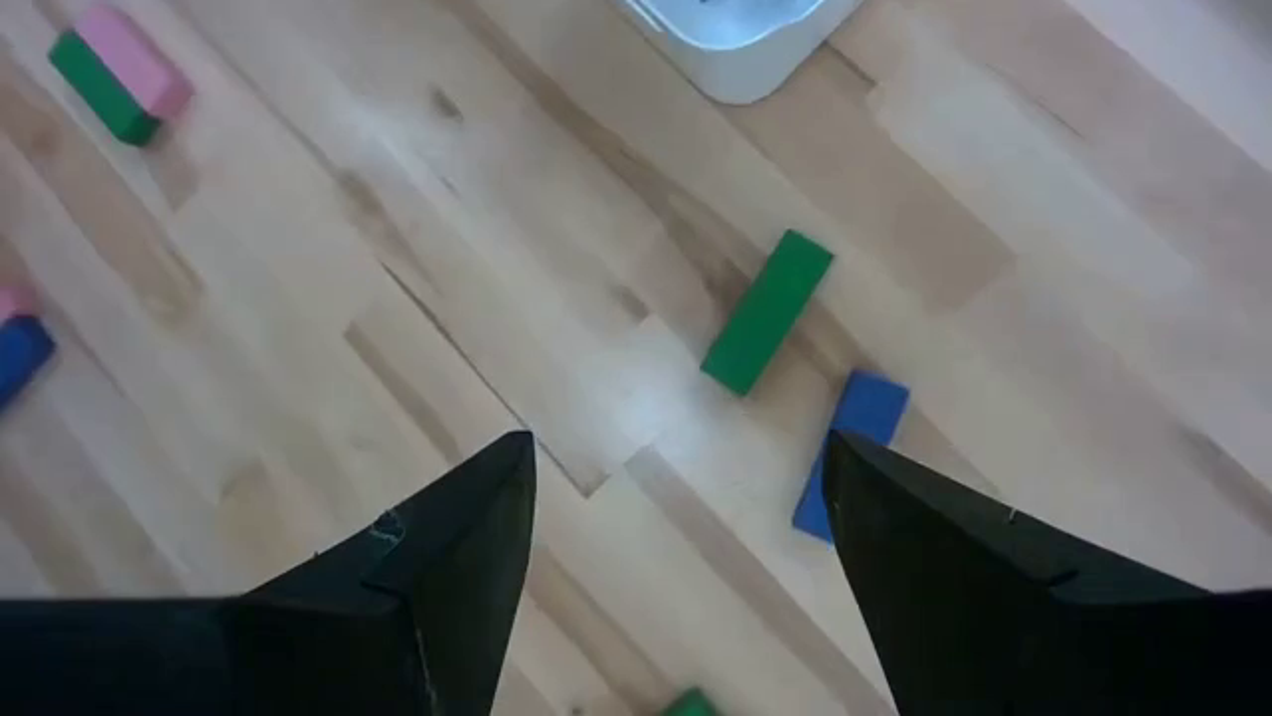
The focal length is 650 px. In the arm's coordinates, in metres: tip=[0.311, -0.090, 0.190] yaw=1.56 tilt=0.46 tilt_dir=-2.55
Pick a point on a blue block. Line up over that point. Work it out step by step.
Blue block: at (871, 404)
Going straight down, the gripper lands at: (771, 401)
Gap right in the picture ≈ 0.043 m
Gap up in the picture ≈ 0.000 m
Picture right, in the arm's axes = (cos(yaw), sin(yaw)) = (cos(1.56), sin(1.56)) = (0.011, 1.000)
Picture up, in the arm's axes = (-sin(yaw), cos(yaw)) = (-1.000, 0.011)
Move = gap right × picture right + gap up × picture up = 0.043 × (0.011, 1.000) + 0.000 × (-1.000, 0.011) = (0.000, 0.043) m
Goal = tip + move = (0.311, -0.090) + (0.000, 0.043) = (0.311, -0.047) m
Length of the move = √(0.000² + 0.043²) = 0.043 m
Already lined up (within 0.02 m)? 0.043 ≥ 0.02, so no
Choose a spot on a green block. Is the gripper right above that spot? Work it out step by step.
Green block: at (748, 341)
Going straight down, the gripper lands at: (771, 401)
Gap right in the picture ≈ -0.008 m
Gap up in the picture ≈ 0.028 m
Picture right, in the arm's axes = (cos(yaw), sin(yaw)) = (cos(1.56), sin(1.56)) = (0.011, 1.000)
Picture up, in the arm's axes = (-sin(yaw), cos(yaw)) = (-1.000, 0.011)
Move = gap right × picture right + gap up × picture up = -0.008 × (0.011, 1.000) + 0.028 × (-1.000, 0.011) = (-0.028, -0.008) m
Goal = tip + move = (0.311, -0.090) + (-0.028, -0.008) = (0.283, -0.098) m
Length of the move = √((-0.028)² + (-0.008)²) = 0.029 m
Lined up (within 0.02 m)? 0.029 ≥ 0.02, so no
